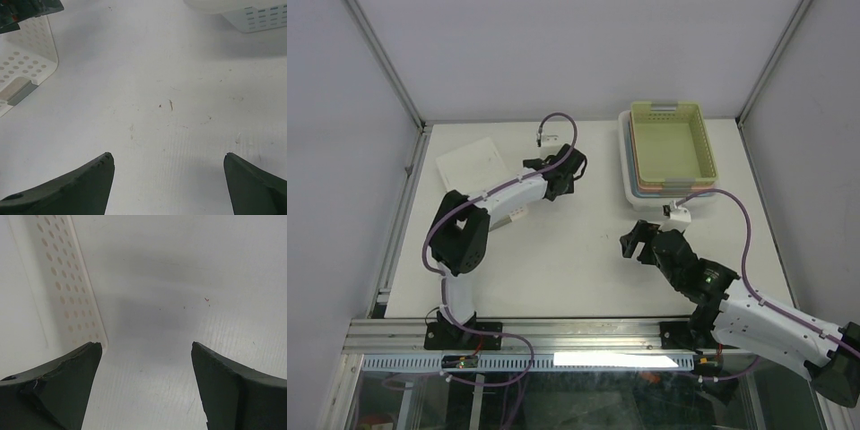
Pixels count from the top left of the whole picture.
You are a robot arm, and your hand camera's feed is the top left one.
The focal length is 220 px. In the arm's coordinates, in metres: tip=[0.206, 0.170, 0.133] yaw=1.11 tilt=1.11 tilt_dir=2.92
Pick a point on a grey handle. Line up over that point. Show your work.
Grey handle: at (15, 92)
Spot straight below the gripper: (212, 164)
Gap right in the image ≈ -0.373 m
Gap up in the image ≈ 0.139 m
Image right, in the arm's axes = (cos(yaw), sin(yaw)) = (cos(1.11), sin(1.11)) = (0.445, 0.896)
Image up, in the arm's axes = (-sin(yaw), cos(yaw)) = (-0.896, 0.445)
Move = gap right * image right + gap up * image up = -0.373 * (0.445, 0.896) + 0.139 * (-0.896, 0.445) = (-0.291, -0.272) m
Target = tip + move = (0.206, 0.170) + (-0.291, -0.272) = (-0.085, -0.102) m
Length of the move = sqrt((-0.291)^2 + (-0.272)^2) = 0.398 m
Lined up already (within 0.02 m)? 0.398 >= 0.02, so no
